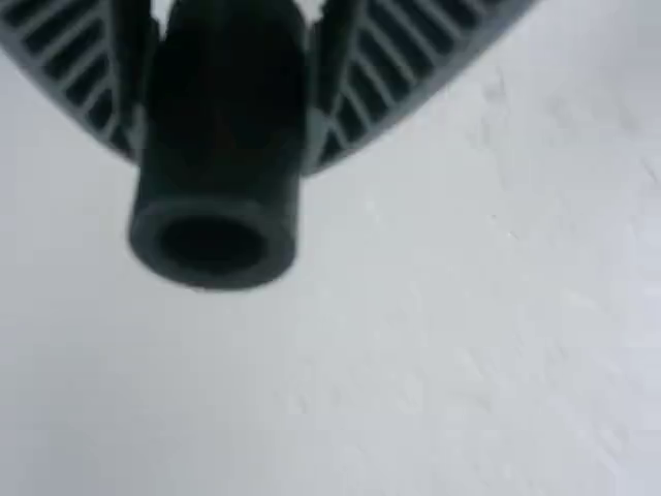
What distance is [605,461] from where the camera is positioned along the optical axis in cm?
27.0

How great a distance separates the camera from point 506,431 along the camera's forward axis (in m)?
0.27

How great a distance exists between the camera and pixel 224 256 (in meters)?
0.07

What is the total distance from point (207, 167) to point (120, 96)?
18 millimetres

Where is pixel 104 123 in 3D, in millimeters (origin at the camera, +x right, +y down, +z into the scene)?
(-34, -18, 66)

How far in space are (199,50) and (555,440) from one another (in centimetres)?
28.8

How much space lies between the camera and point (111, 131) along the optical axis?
0.07 m

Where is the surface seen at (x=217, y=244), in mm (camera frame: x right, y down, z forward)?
(-18, -1, 65)

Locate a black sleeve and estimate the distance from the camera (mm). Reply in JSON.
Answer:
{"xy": [217, 197], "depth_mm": 54}

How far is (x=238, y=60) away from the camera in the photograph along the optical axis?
0.06m

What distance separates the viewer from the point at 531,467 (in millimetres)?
268

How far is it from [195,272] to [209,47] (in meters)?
0.03

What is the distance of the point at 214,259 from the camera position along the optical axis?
65 millimetres

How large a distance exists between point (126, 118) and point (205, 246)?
21 mm

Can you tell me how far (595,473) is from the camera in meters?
0.27
